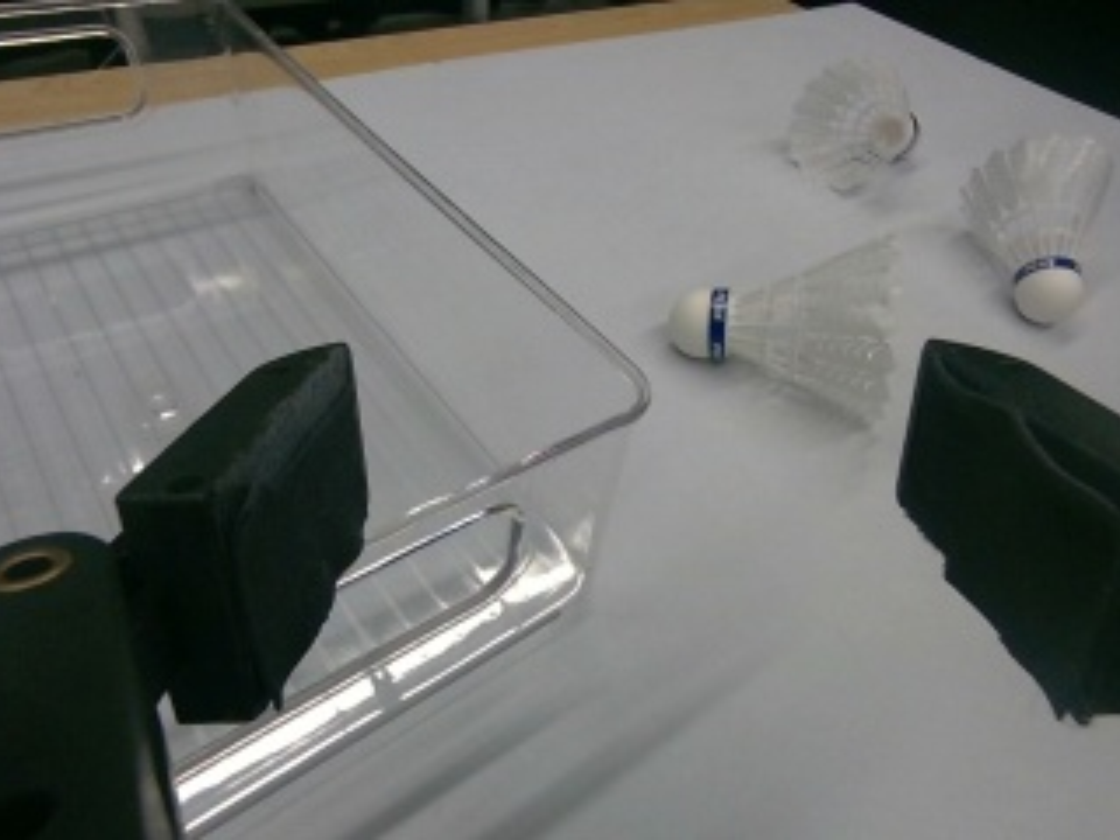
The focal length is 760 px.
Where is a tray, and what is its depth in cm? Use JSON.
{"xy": [134, 222], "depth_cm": 30.8}
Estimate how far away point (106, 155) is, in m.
0.341
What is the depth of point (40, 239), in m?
0.292
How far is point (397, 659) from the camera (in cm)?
19.2
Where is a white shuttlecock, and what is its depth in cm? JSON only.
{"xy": [1030, 197], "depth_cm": 34.2}
